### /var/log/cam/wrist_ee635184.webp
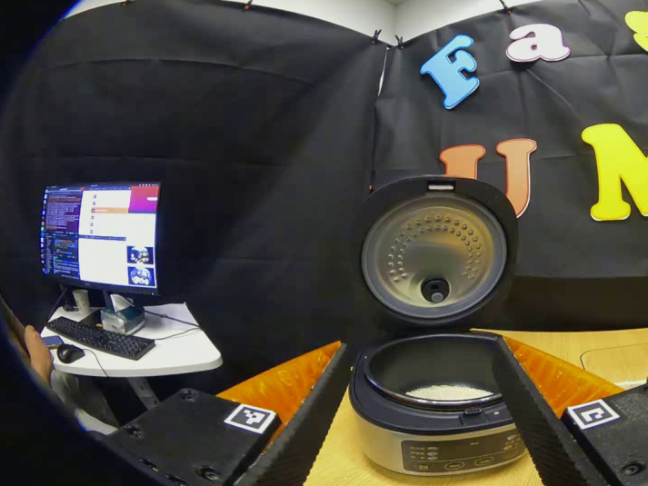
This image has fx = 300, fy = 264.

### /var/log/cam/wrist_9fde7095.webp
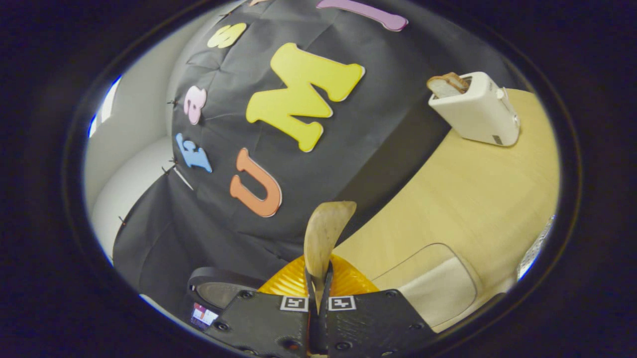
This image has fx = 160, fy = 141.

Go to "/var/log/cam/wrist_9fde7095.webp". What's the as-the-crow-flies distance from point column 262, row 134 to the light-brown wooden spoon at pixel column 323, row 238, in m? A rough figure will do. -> About 0.56 meters, straight-line.
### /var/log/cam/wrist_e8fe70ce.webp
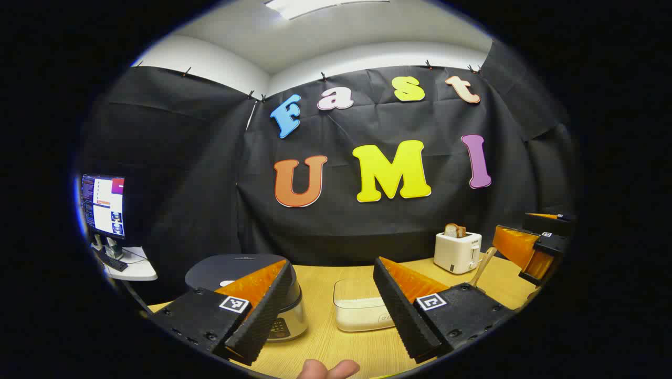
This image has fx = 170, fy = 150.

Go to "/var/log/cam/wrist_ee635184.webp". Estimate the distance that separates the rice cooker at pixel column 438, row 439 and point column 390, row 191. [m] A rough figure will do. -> I get 0.28 meters.
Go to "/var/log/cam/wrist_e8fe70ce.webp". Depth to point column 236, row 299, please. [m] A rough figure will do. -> It's roughly 0.07 meters from the lens.
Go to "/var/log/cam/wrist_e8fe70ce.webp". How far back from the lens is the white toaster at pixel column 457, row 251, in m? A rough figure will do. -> Somewhere near 0.42 meters.
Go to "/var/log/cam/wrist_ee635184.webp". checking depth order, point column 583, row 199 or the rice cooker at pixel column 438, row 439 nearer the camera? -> The rice cooker at pixel column 438, row 439 is closest.
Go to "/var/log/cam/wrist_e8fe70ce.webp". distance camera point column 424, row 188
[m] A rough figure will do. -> 0.62 meters from the camera.
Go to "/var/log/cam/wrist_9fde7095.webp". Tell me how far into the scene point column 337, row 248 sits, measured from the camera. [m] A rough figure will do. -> The camera is 0.74 meters from point column 337, row 248.
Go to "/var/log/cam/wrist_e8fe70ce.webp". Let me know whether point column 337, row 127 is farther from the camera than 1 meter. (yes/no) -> No
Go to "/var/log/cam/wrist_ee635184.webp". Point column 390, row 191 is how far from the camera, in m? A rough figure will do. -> 0.30 meters, roughly.
